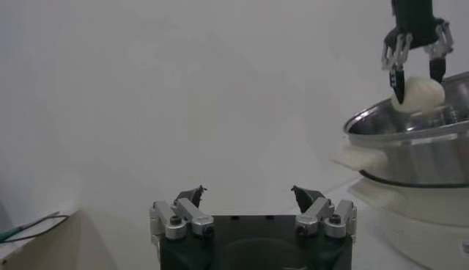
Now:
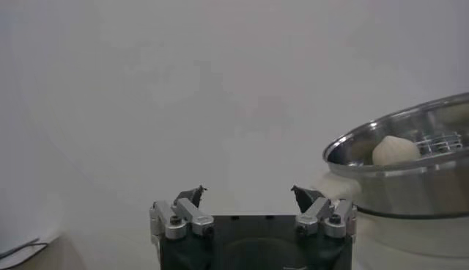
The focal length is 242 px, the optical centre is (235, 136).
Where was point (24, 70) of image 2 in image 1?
[40, 46]
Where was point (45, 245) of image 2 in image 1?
[65, 217]
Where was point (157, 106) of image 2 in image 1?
[171, 82]
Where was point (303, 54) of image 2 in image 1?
[320, 29]
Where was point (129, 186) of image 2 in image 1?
[144, 163]
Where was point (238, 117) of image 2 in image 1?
[253, 94]
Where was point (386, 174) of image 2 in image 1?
[412, 142]
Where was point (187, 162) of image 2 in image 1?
[202, 140]
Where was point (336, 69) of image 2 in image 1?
[355, 45]
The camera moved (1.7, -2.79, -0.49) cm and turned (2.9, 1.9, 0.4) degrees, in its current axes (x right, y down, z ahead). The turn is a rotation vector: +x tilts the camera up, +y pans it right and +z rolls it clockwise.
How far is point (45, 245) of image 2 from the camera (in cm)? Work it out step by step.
Same point in image 1: (65, 217)
Lens distortion: small
Without the rotation = (65, 217) rotated by (-2.9, -1.9, -0.4) degrees = (50, 234)
Disparity in y = 234 − 245 = -11 px
Pixels from centre = 234 − 136 = 98 px
Depth = (focal length × move down − pixels from centre × move ahead) ÷ disparity = (242 × (-2.79) − 98 × (-0.49)) ÷ (-11) = (-675.18 − (-48.02)) ÷ (-11) = -627.16 ÷ (-11) = 57.0 cm
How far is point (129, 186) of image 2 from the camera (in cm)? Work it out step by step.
Same point in image 1: (144, 163)
Lens distortion: small
Without the rotation = (144, 163) rotated by (-2.9, -1.9, -0.4) degrees = (134, 177)
Disparity in y = 177 − 186 = -9 px, too small to triangulate
Depth ≈ 65.9 cm
